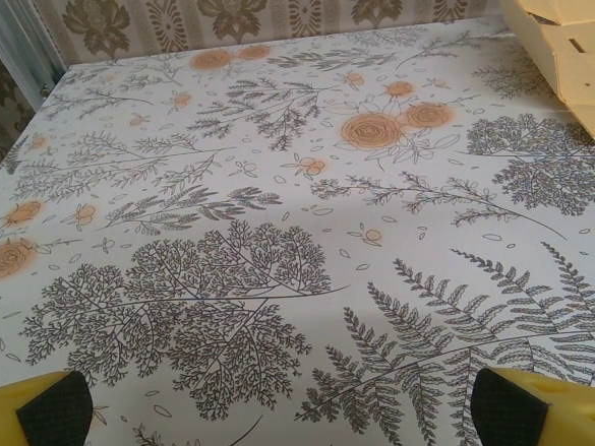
Comparing distances from the fingertips to the table cover at column 280, row 244 and to the pale yellow paper box at column 555, row 29, the shorter one belongs to the table cover.
